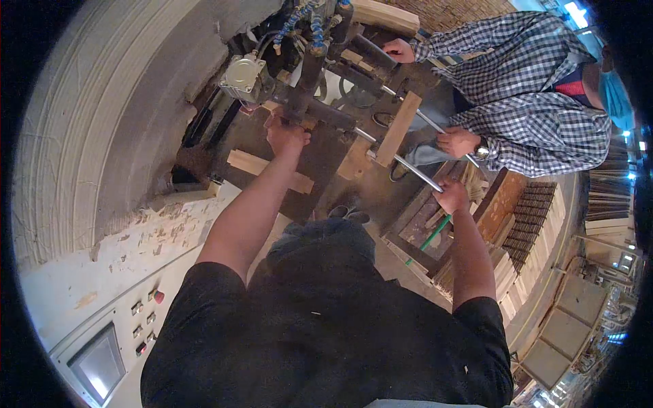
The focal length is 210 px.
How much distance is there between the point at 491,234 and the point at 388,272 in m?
0.907

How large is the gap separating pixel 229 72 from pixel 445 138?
23.72 inches

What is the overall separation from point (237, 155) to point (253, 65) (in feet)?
0.836

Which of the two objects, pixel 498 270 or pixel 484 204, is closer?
pixel 498 270

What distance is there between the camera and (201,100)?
2.186ft

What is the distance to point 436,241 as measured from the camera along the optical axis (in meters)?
1.337

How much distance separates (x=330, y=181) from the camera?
4.526ft

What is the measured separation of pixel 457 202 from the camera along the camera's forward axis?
20.47 inches

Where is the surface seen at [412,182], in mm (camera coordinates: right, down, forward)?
(569, -167, 1380)

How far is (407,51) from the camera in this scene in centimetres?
47.5

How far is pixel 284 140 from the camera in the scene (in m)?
0.450

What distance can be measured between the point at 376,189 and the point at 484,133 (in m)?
0.912

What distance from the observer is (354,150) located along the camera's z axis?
0.538 m

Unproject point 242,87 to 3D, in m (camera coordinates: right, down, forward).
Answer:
(-0.171, -0.230, 0.329)

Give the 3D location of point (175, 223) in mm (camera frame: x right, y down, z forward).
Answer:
(-378, 41, 404)

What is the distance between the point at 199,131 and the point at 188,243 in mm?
465

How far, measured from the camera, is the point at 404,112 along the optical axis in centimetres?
51.2

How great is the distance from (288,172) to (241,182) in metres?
0.182

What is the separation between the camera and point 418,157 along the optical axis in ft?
4.020
